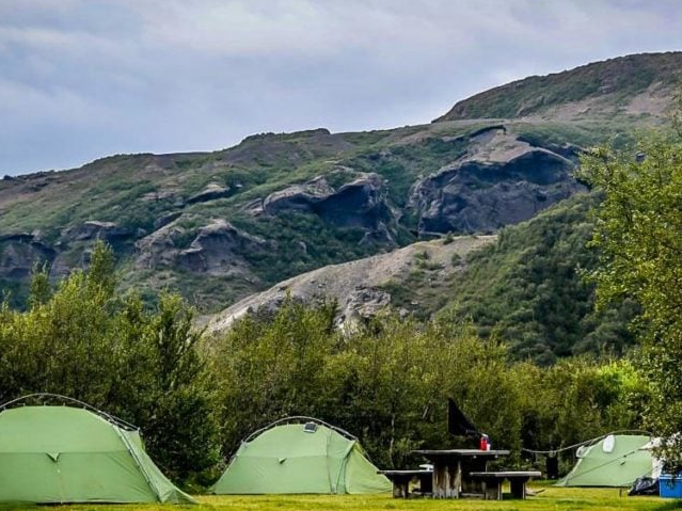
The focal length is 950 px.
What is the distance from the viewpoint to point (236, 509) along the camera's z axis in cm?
2478

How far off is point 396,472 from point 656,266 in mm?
13819

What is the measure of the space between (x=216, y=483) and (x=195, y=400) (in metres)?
3.26

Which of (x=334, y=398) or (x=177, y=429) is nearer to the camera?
(x=177, y=429)

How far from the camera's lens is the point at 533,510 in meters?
25.5

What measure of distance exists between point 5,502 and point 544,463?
45.9 meters

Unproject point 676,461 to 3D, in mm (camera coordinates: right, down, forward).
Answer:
(7505, 4616, 21213)

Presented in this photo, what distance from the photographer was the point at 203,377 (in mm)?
39697

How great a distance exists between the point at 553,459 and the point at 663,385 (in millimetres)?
39636

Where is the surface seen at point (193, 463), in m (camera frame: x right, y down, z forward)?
(-5.66, 8.01, 36.48)

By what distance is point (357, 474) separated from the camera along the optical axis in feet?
120

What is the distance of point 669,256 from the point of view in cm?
2130

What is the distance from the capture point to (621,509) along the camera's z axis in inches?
1037

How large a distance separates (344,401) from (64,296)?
18545mm

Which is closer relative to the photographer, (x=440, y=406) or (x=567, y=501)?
(x=567, y=501)

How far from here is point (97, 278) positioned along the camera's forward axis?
183 ft

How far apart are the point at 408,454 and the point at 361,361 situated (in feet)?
18.8

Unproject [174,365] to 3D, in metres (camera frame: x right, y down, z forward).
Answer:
(-6.67, 4.41, 38.09)

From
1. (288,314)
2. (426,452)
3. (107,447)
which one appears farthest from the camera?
(288,314)

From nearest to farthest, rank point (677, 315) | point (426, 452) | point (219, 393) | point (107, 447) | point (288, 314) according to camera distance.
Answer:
point (677, 315) → point (107, 447) → point (426, 452) → point (219, 393) → point (288, 314)

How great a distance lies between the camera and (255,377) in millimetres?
47206

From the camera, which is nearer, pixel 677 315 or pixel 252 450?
pixel 677 315

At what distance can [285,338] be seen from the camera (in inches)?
1974
